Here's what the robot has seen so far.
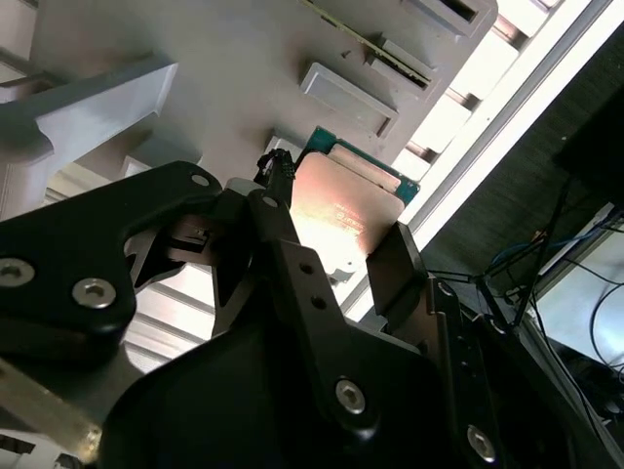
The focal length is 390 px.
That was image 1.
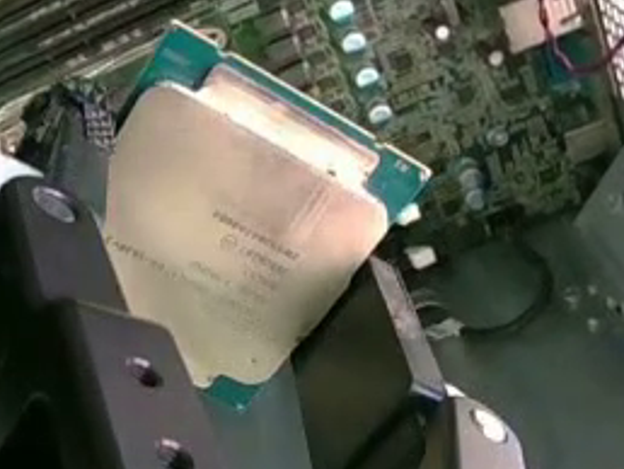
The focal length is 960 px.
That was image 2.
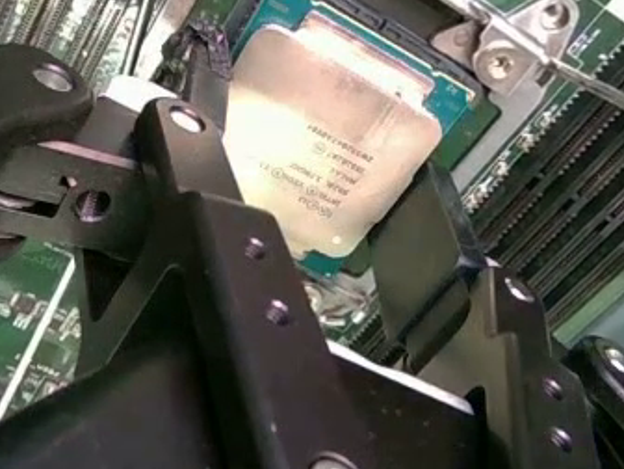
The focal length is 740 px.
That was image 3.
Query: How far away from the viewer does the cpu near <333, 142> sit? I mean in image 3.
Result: 147 mm
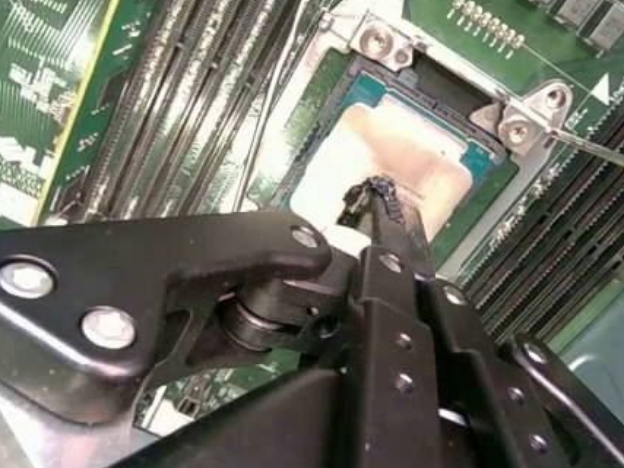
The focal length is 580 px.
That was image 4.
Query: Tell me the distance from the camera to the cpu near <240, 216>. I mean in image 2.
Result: 147 mm
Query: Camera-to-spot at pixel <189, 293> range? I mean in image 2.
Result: 152 mm
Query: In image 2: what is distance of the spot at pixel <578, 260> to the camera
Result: 352 mm
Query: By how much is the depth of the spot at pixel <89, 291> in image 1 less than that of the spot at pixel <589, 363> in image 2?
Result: 253 mm
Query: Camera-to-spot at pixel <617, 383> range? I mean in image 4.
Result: 174 mm
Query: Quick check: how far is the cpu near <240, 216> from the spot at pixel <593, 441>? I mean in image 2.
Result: 175 mm
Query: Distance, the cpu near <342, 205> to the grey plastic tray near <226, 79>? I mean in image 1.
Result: 126 mm
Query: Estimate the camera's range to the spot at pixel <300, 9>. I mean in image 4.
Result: 155 mm
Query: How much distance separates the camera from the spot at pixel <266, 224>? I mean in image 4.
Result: 114 mm
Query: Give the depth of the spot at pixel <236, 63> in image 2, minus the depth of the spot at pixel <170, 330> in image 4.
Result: 47 mm
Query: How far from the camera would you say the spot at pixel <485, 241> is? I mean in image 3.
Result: 174 mm
